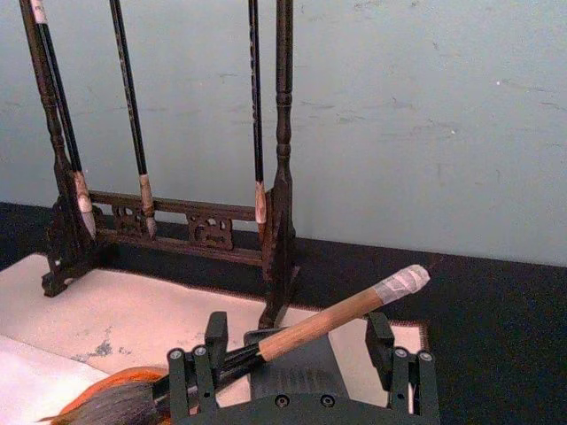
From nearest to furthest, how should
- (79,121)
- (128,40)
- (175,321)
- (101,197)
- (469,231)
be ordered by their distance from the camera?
(175,321), (101,197), (469,231), (128,40), (79,121)

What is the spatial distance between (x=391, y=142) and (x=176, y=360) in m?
0.367

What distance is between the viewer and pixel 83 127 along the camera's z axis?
1.806ft

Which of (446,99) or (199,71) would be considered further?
(199,71)

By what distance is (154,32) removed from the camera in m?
0.454

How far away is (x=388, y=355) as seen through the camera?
14.1 cm

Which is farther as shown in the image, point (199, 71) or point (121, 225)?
point (199, 71)

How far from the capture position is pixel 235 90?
45.4 centimetres

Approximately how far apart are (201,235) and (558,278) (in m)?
0.393

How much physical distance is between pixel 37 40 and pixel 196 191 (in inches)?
10.61

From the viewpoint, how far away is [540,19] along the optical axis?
13.20 inches

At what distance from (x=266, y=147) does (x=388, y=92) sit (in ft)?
0.554

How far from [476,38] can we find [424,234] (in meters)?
0.230

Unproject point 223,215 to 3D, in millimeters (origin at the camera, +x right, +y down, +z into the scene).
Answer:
(-56, 3, 335)

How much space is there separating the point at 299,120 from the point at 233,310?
0.805 ft

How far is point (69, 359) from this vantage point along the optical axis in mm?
296

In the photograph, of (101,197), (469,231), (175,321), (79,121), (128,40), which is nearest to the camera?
(175,321)

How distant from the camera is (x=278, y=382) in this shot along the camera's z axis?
0.698 ft

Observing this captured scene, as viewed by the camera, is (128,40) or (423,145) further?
(128,40)

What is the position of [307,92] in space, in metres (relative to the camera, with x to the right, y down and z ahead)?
(0.032, -0.148, 0.427)

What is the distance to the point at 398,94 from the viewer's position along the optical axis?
1.308 feet

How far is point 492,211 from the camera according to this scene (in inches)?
16.46

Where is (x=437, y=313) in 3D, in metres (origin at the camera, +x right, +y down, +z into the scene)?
(0.153, 0.100, 0.343)
